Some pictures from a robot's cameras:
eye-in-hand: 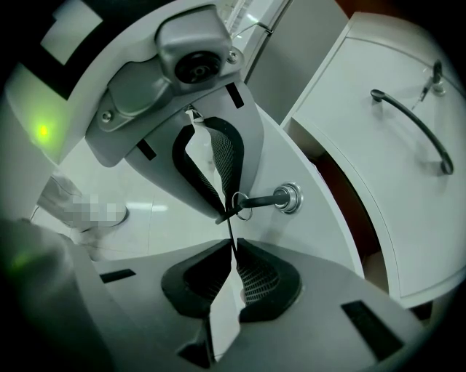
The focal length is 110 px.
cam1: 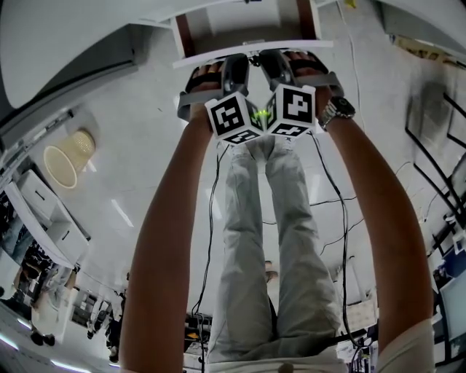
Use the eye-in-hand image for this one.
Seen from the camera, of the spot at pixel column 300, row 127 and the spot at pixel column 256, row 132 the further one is the spot at pixel column 300, row 127.
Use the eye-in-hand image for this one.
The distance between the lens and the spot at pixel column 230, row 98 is 78 millimetres.
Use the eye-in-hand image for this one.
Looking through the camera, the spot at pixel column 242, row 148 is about 104 millimetres away.
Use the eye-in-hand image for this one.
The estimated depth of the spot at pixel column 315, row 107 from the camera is 127 millimetres.
